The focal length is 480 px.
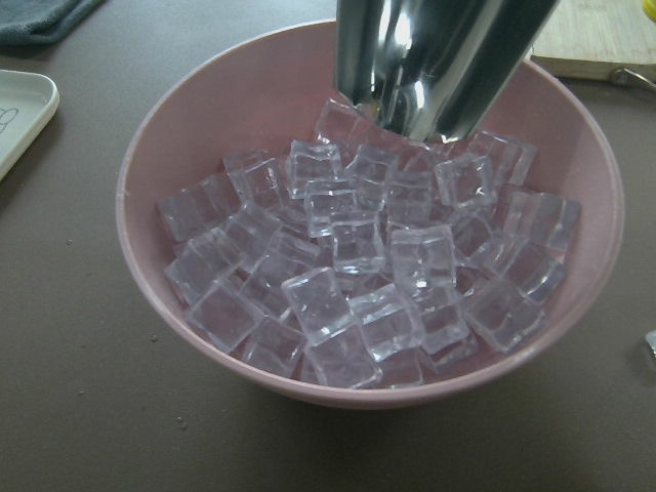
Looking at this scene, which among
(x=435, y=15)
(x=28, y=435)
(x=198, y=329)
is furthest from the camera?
(x=28, y=435)

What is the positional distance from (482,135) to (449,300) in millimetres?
93

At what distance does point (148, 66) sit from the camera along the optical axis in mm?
396

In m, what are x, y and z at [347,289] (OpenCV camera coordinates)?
(0.009, 0.018, 0.212)

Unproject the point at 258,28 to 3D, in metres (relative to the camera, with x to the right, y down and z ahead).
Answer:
(-0.061, -0.194, 0.419)

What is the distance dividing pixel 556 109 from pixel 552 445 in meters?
0.157

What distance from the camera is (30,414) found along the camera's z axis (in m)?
0.242

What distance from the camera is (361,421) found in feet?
0.767

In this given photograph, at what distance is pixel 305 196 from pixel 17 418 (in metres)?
0.185

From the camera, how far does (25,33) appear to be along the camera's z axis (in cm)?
40.6

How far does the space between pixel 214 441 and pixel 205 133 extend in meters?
0.155

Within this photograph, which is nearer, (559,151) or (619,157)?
(559,151)

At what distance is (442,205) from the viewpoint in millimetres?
234

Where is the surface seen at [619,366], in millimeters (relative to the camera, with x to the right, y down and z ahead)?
(150, 60, 244)

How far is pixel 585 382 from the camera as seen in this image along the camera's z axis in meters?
0.240

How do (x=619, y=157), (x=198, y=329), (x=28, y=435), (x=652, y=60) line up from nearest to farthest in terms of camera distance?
(x=198, y=329), (x=28, y=435), (x=619, y=157), (x=652, y=60)

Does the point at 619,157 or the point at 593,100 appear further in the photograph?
the point at 593,100

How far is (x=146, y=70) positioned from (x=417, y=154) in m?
0.261

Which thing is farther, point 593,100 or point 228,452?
point 593,100

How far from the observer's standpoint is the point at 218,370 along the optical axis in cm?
25.1

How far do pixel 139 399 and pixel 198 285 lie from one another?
0.268 ft

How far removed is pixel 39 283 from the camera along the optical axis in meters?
0.284

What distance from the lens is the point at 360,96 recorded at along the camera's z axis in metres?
0.197
